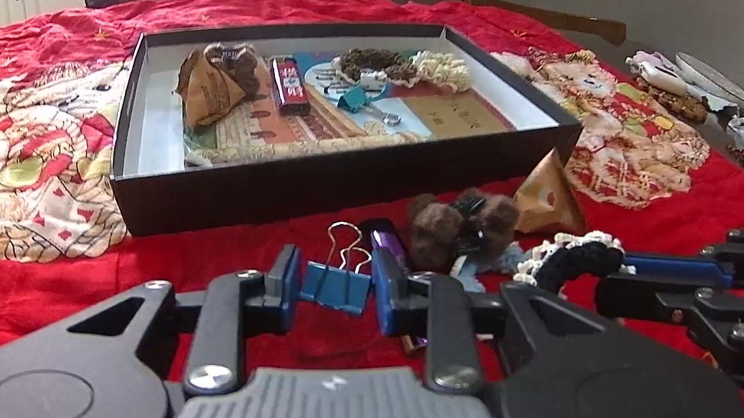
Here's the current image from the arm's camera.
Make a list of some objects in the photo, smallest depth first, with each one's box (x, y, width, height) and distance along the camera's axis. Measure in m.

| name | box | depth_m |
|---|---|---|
| black shallow box | [112, 24, 469, 212] | 0.195 |
| brown fluffy hair tie | [408, 188, 110, 85] | 0.199 |
| brown paper packet | [514, 149, 72, 86] | 0.227 |
| brown paper packet | [176, 50, 68, 77] | 0.280 |
| brown fluffy hair tie | [204, 42, 56, 57] | 0.319 |
| red small box | [270, 58, 40, 57] | 0.321 |

